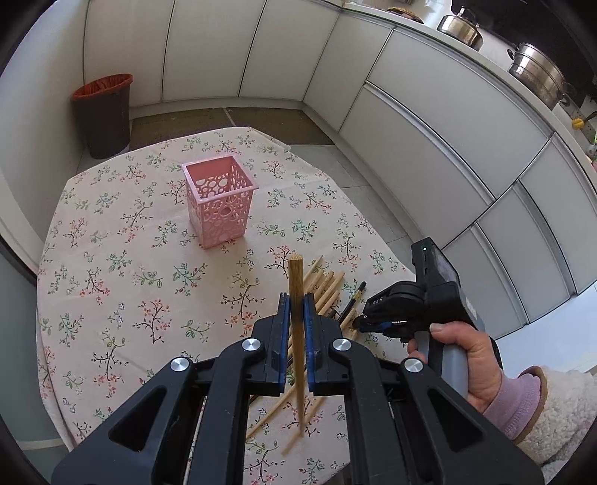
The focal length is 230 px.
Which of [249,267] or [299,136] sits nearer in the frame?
[249,267]

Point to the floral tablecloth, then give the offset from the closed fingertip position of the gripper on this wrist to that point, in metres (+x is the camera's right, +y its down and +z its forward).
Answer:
[112,261], offset (-0.267, -0.010, 0.118)

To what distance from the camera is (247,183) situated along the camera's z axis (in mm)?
282

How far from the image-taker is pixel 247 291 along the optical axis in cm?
30.1

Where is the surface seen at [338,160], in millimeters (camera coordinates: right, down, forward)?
(200, -410, 1078)

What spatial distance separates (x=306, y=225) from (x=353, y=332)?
196mm

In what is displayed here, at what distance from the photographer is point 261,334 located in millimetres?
86

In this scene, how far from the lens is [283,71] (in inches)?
38.53

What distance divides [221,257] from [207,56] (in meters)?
1.02

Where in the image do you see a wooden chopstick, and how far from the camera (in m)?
[296,283], 0.108 m

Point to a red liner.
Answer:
[103,85]

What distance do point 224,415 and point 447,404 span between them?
0.06 m

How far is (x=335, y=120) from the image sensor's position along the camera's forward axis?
1.06 m

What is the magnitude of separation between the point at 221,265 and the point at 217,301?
5.3 cm

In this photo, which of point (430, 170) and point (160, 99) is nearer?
point (430, 170)

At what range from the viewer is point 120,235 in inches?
10.79

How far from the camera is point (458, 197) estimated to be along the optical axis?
0.65m

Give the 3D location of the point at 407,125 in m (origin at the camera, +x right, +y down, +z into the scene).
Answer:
(0.421, -0.459, 0.733)

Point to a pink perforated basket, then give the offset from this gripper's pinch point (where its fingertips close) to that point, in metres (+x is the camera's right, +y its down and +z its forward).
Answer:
(220, 199), offset (-0.088, -0.085, 0.117)

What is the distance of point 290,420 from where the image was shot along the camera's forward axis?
218mm

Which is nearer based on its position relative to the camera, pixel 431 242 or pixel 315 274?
pixel 431 242
